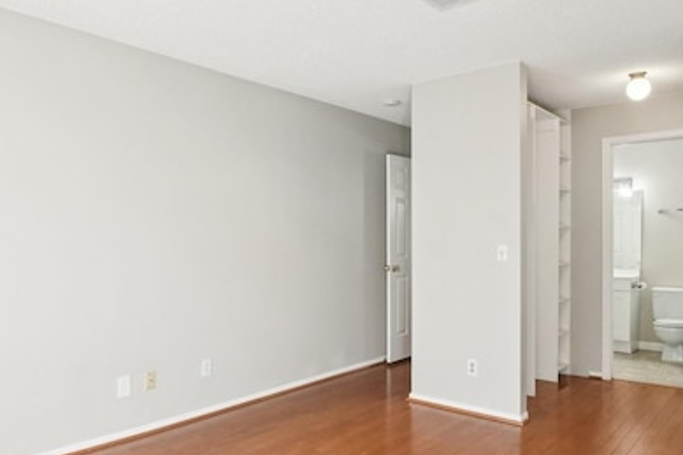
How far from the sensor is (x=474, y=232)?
14.0ft

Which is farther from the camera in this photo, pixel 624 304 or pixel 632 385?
pixel 624 304

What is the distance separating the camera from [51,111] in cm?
331

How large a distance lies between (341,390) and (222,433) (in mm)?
1290

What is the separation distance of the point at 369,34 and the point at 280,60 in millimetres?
769

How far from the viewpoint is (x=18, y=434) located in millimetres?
3144

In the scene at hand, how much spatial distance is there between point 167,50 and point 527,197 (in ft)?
8.73

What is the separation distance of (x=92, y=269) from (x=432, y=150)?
2544 mm

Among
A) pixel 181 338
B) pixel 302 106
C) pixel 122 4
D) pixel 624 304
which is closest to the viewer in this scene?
pixel 122 4

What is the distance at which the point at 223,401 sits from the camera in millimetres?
4280

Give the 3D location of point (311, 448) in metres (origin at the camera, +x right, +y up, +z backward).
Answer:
(-0.18, -1.33, -3.52)

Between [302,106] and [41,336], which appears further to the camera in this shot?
[302,106]

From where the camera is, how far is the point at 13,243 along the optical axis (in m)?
3.13

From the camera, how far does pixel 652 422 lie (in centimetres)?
402

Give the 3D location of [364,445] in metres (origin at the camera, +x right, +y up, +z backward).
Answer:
(0.14, -1.33, -3.58)

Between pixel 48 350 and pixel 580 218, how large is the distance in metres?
4.52

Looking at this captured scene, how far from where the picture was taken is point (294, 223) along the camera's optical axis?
16.1ft

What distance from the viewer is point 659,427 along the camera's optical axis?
3904 millimetres

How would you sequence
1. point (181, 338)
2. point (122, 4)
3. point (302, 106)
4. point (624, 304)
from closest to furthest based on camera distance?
point (122, 4) < point (181, 338) < point (302, 106) < point (624, 304)

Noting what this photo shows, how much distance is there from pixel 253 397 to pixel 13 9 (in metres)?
3.02

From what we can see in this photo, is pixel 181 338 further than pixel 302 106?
No

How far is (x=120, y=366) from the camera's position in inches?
143

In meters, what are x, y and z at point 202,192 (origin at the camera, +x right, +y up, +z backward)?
(-0.98, 0.25, -4.15)
